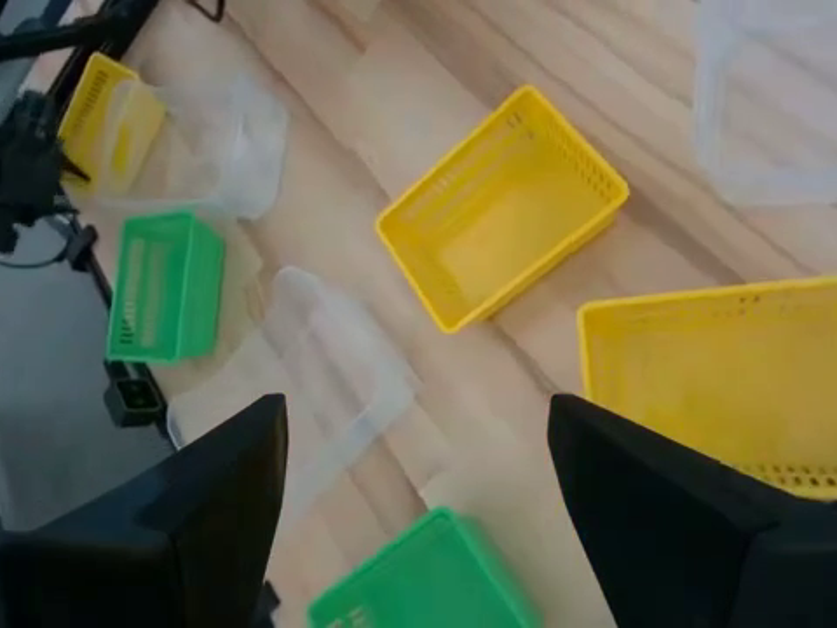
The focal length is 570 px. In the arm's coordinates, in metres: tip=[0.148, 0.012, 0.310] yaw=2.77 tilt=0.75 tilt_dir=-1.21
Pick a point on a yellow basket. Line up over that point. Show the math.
Yellow basket: pixel (522, 194)
Spot straight below the gripper: (640, 417)
Offset right in the image ≈ -0.071 m
Offset up in the image ≈ 0.172 m
Image right, in the arm's axes = (cos(yaw), sin(yaw)) = (cos(2.77), sin(2.77)) = (-0.932, 0.363)
Image up, in the arm's axes = (-sin(yaw), cos(yaw)) = (-0.363, -0.932)
Move = offset right × image right + offset up × image up = -0.071 × (-0.932, 0.363) + 0.172 × (-0.363, -0.932) = (0.004, -0.186) m
Goal = tip + move = (0.148, 0.012) + (0.004, -0.186) = (0.152, -0.174) m
Length of the move = √(0.004² + (-0.186)²) = 0.186 m
Lined up already (within 0.02 m)? 0.186 ≥ 0.02, so no
